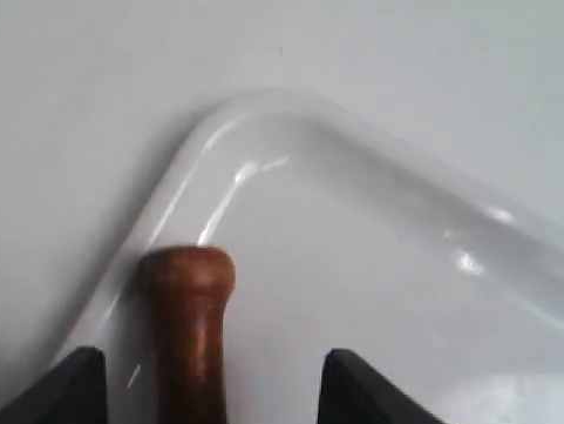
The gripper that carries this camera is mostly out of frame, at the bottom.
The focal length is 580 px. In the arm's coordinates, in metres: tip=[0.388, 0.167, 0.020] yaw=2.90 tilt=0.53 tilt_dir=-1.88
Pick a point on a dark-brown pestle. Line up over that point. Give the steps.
Dark-brown pestle: pixel (191, 398)
Where the gripper would land: (211, 417)
Offset right in the picture ≈ -0.005 m
Offset up in the picture ≈ 0.004 m
Picture right, in the arm's axes = (cos(yaw), sin(yaw)) = (cos(2.90), sin(2.90)) = (-0.971, 0.239)
Picture up, in the arm's axes = (-sin(yaw), cos(yaw)) = (-0.239, -0.971)
Move = offset right · picture right + offset up · picture up = -0.005 · (-0.971, 0.239) + 0.004 · (-0.239, -0.971) = (0.004, -0.005) m
Goal = tip + move = (0.388, 0.167) + (0.004, -0.005) = (0.392, 0.162) m
Distance to move = √(0.004² + (-0.005)²) = 0.006 m
Lined up before the move (within 0.02 m)? 0.006 < 0.02, so yes
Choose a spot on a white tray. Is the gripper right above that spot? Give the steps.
White tray: pixel (384, 235)
Where the gripper would land: (211, 417)
Offset right in the picture ≈ 0.049 m
Offset up in the picture ≈ 0.048 m
Picture right, in the arm's axes = (cos(yaw), sin(yaw)) = (cos(2.90), sin(2.90)) = (-0.971, 0.239)
Picture up, in the arm's axes = (-sin(yaw), cos(yaw)) = (-0.239, -0.971)
Move = offset right · picture right + offset up · picture up = 0.049 · (-0.971, 0.239) + 0.048 · (-0.239, -0.971) = (-0.059, -0.035) m
Goal = tip + move = (0.388, 0.167) + (-0.059, -0.035) = (0.329, 0.132) m
Distance to move = √((-0.059)² + (-0.035)²) = 0.069 m
Lined up (within 0.02 m)? 0.069 ≥ 0.02, so no
